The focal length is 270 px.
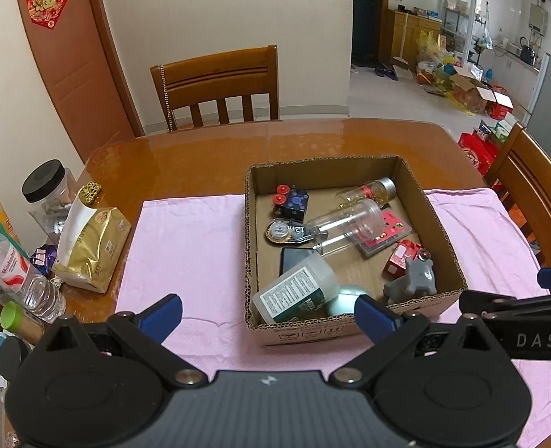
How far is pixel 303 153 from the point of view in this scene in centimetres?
52.8

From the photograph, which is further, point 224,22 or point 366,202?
point 224,22

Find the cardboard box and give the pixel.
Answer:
(442, 225)

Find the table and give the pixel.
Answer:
[199, 159]

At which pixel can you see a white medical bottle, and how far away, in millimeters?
(295, 288), 255 millimeters

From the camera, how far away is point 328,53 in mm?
1720

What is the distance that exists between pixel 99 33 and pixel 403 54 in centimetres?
350.8

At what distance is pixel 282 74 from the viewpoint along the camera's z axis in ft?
6.11

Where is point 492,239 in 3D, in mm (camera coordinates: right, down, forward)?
(386, 24, 364)

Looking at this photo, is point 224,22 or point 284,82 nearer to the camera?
point 224,22

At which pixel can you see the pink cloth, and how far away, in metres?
(188,250), 0.391 metres

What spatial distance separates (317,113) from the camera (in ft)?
7.01

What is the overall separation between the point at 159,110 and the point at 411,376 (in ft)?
7.95

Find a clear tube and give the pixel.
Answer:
(347, 226)

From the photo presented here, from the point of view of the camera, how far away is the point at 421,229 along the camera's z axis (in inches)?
13.91

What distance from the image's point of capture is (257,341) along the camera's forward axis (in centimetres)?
27.5

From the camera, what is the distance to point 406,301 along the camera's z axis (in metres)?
0.26

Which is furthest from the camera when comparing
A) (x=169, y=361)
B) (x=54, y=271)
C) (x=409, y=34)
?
(x=409, y=34)

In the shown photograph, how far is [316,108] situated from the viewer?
2.10m

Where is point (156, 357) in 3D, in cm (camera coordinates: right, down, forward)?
(-3.3, 3.7, 6.4)

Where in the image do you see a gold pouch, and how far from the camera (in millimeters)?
(92,243), 337 millimeters

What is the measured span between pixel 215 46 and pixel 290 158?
1689mm

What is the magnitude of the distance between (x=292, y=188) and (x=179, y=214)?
0.20 meters
